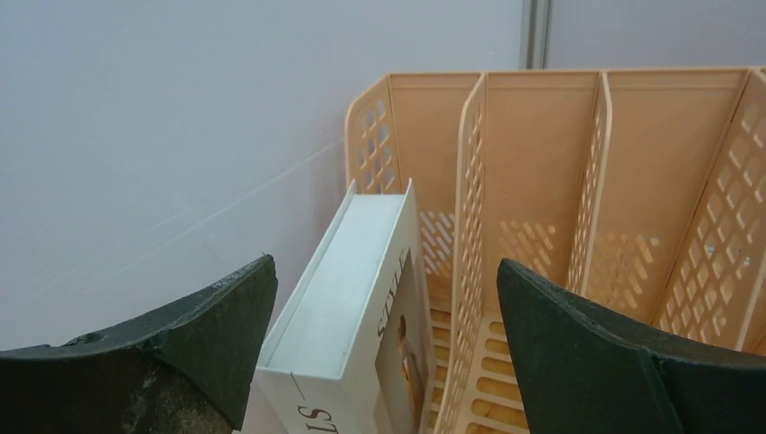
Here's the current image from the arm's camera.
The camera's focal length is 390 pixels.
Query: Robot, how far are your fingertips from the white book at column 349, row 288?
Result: My estimate: 50 millimetres.
